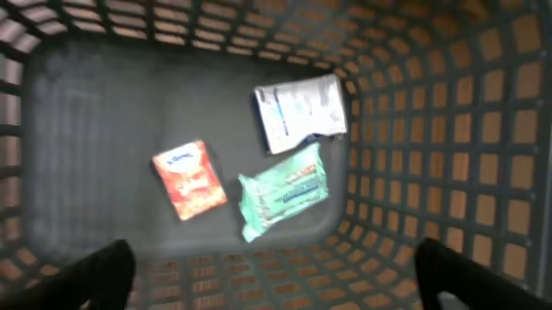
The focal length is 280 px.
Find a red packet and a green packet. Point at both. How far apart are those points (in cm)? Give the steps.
Red packet: pixel (188, 180), depth ~ 28.5 cm
Green packet: pixel (284, 191), depth ~ 32.9 cm
Offset across the image ~ 10.0 cm
Depth offset = 32.9 - 28.5 = 4.4 cm
Total distance = sqrt(offset across the image**2 + depth offset**2) = sqrt(10.0**2 + 4.4**2) = 10.9 cm
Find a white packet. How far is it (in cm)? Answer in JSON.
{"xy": [301, 113], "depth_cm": 34.0}
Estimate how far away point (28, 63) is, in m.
0.246
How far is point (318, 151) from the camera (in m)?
0.351
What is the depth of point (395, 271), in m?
0.284
